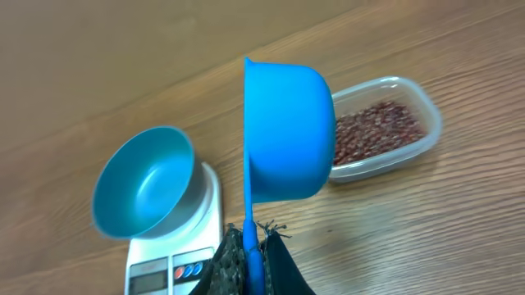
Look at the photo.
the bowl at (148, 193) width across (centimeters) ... 17
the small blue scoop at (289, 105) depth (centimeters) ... 11
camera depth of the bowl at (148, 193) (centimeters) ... 43
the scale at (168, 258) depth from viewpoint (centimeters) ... 38
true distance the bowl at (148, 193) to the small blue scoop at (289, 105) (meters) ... 0.38
